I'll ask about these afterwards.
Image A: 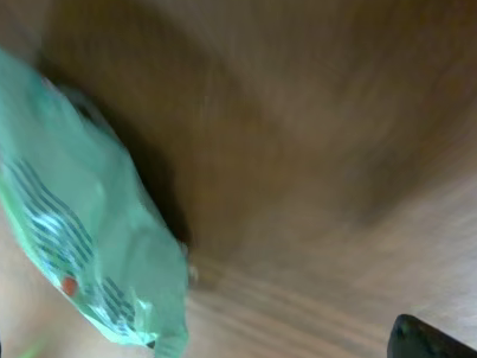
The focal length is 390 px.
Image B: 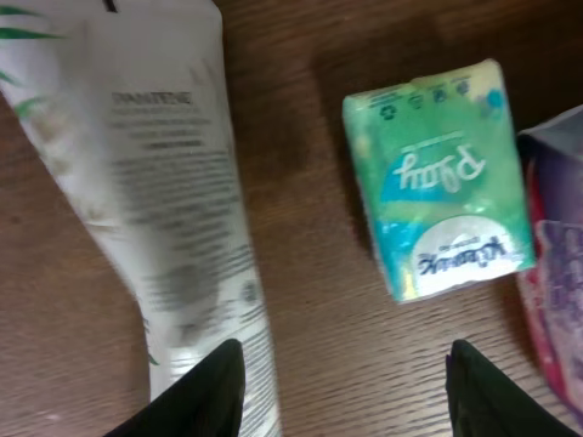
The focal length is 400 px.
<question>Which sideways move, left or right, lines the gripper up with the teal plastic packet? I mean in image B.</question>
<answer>right</answer>
